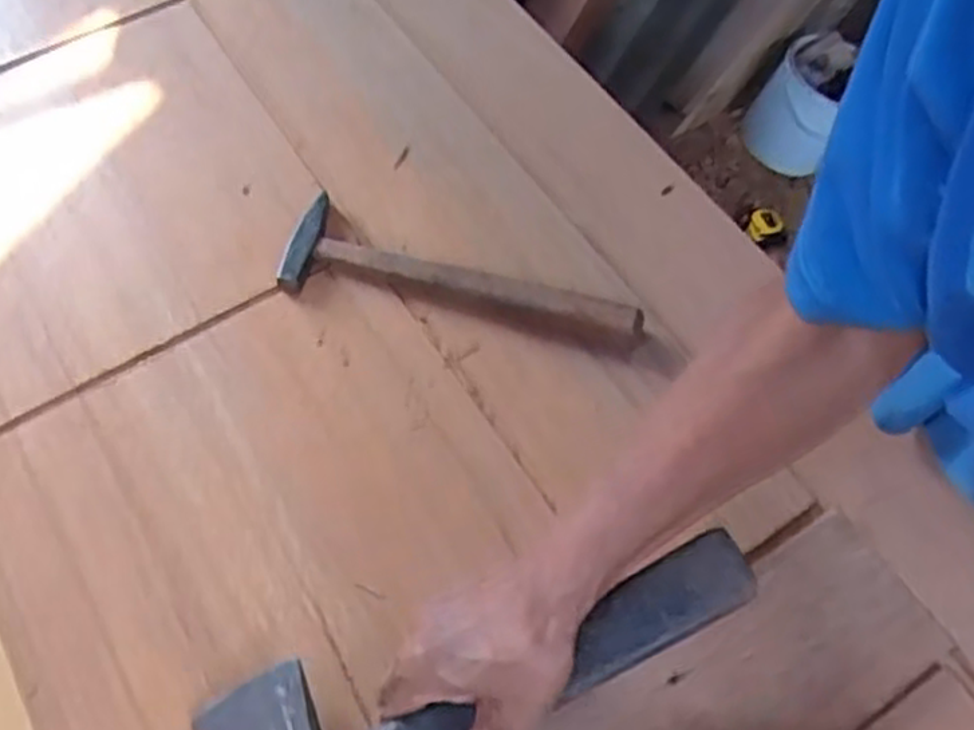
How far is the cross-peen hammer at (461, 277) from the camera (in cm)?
73.7
